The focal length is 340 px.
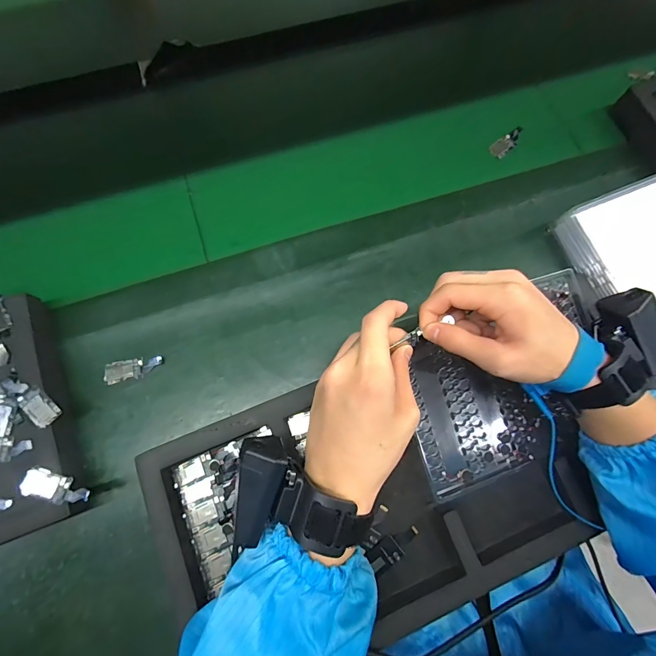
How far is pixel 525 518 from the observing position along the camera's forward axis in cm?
31.8

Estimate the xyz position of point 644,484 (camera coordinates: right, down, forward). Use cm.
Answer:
(24.5, 12.1, 26.4)

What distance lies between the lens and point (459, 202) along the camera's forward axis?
1.378 feet

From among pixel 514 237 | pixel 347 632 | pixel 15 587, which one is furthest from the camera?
pixel 514 237

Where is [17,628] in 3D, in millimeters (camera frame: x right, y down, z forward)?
(-276, 268, 304)

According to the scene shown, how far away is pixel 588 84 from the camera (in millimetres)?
462

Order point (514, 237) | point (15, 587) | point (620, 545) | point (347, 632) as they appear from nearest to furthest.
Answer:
point (347, 632) → point (620, 545) → point (15, 587) → point (514, 237)

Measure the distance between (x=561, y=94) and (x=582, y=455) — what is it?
0.47 metres

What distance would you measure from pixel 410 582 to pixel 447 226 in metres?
0.37

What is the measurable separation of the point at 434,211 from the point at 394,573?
0.39m

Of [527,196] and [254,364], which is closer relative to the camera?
[254,364]

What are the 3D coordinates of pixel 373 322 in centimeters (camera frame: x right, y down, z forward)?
(3.2, -0.4, 24.0)

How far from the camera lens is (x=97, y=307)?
1.237ft

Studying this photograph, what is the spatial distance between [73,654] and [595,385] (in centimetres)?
49.4

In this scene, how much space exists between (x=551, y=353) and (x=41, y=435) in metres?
0.44

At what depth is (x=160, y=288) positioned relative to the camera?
37.7 cm

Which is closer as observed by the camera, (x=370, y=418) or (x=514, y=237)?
(x=370, y=418)

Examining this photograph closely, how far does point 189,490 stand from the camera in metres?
0.32

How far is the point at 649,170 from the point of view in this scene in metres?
0.43

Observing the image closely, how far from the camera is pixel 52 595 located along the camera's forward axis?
0.31 meters

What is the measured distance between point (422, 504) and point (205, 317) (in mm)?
293

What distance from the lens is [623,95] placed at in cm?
45.0

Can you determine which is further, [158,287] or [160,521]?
[158,287]
